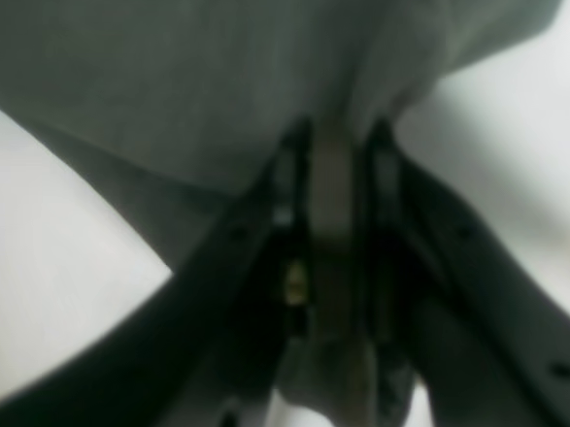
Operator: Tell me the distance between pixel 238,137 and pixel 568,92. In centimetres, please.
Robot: Somewhere around 9.0 cm.
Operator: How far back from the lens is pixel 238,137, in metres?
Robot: Around 0.158 m.
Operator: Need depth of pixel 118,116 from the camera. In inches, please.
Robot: Roughly 7.5 in from the viewpoint.
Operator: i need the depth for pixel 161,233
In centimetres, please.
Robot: It's about 18.6 cm away.
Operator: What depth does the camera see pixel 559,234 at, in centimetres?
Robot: 11.4 cm.
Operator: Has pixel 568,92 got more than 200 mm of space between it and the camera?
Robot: No
